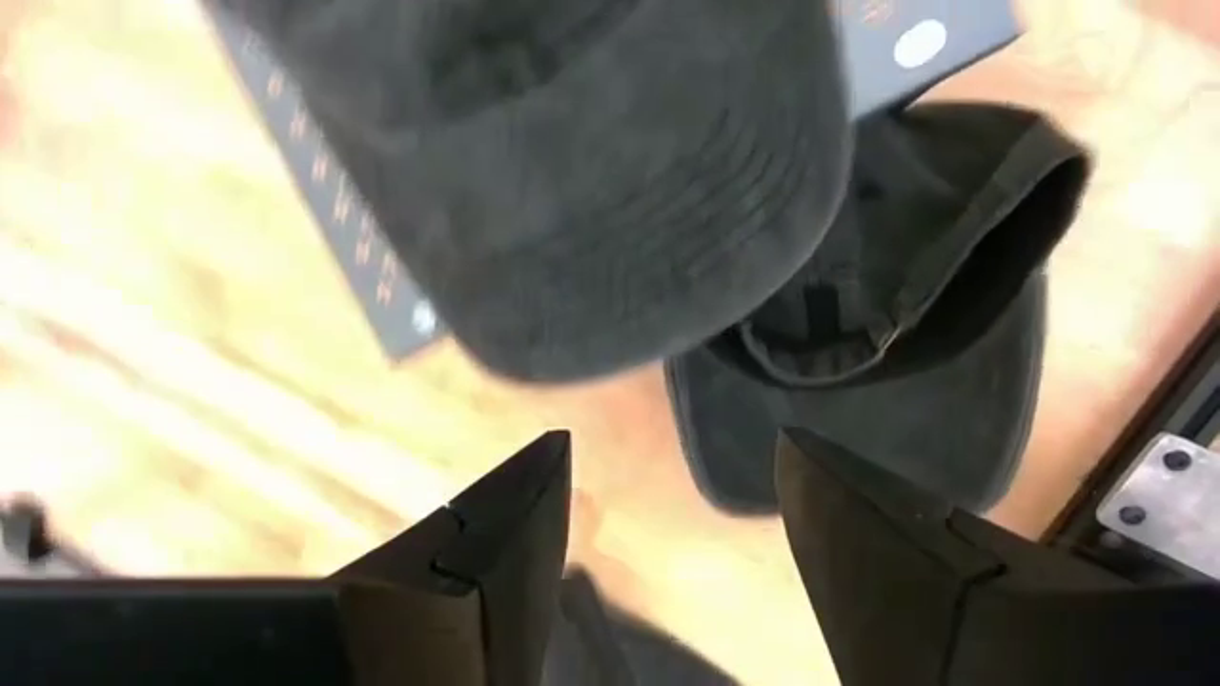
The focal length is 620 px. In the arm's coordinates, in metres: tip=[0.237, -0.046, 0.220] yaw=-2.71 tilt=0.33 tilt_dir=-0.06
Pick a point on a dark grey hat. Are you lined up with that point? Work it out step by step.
Dark grey hat: at (883, 359)
Spot straight below the gripper: (759, 298)
Gap right in the picture ~ 0.059 m
Gap up in the picture ~ -0.022 m
Picture right, in the arm's axes = (cos(yaw), sin(yaw)) = (cos(-2.71), sin(-2.71)) = (-0.908, -0.418)
Picture up, in the arm's axes = (-sin(yaw), cos(yaw)) = (0.418, -0.908)
Move = gap right * picture right + gap up * picture up = 0.059 * (-0.908, -0.418) + (-0.022) * (0.418, -0.908) = (-0.063, -0.005) m
Goal = tip + move = (0.237, -0.046) + (-0.063, -0.005) = (0.174, -0.051) m
Distance to move = sqrt((-0.063)**2 + (-0.005)**2) = 0.063 m
Lined up (within 0.02 m)? 0.063 >= 0.02, so no
